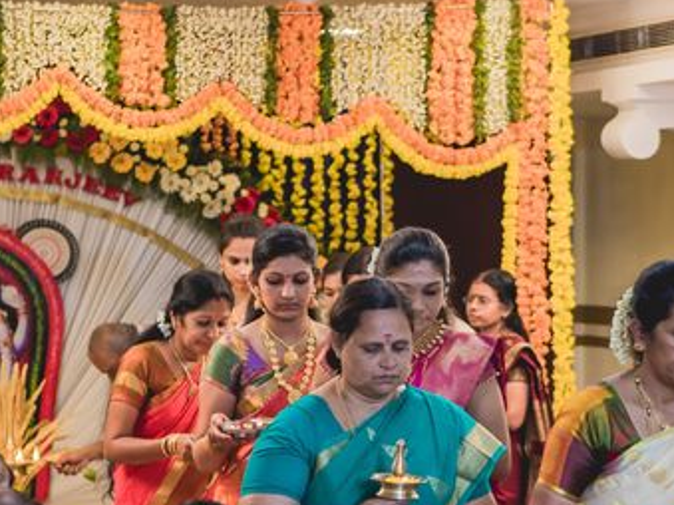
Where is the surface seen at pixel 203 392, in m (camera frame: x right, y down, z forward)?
(-0.36, 0.38, 5.33)

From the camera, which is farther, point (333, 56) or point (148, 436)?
point (333, 56)

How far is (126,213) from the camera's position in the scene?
10.9 meters

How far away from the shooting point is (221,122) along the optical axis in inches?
389

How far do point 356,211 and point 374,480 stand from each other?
237 inches

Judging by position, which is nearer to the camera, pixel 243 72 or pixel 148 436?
pixel 148 436

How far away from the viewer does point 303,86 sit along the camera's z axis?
30.9 feet

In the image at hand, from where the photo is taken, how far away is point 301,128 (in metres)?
9.47

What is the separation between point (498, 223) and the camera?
1053 cm

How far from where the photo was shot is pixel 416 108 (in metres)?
9.43

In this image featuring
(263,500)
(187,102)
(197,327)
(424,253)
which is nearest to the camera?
(263,500)

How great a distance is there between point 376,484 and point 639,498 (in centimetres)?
53

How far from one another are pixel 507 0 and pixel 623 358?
551 centimetres

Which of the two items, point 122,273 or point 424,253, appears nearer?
point 424,253

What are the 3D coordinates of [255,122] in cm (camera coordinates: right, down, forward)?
(-39, -62, 943)

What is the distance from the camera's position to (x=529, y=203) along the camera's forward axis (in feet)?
31.0

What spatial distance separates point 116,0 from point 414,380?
20.9ft

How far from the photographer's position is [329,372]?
4.72 metres

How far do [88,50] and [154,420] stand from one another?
3513mm

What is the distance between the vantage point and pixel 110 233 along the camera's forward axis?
1090 centimetres

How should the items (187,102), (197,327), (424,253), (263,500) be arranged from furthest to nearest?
(187,102), (197,327), (424,253), (263,500)

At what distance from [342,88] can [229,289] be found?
3379 millimetres

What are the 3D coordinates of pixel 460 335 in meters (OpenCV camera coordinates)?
(0.31, 0.21, 4.93)
